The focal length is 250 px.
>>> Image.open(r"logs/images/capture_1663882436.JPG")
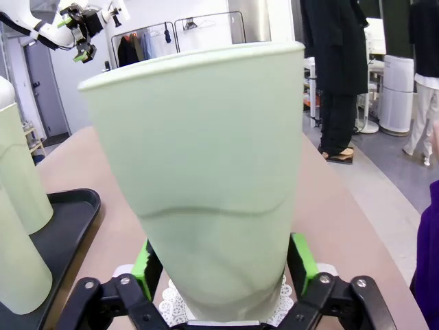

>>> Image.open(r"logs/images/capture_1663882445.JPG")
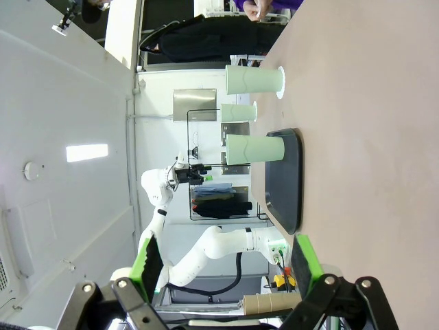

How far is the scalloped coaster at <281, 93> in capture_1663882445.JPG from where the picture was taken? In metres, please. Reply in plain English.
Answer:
Somewhere near 0.68 m.
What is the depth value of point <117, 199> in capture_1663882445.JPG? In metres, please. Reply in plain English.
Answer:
Looks like 3.72 m.
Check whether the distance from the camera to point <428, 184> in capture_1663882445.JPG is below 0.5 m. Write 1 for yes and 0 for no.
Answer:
1
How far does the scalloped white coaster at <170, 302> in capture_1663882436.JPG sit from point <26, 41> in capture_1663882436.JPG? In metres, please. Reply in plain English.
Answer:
Somewhere around 5.19 m.
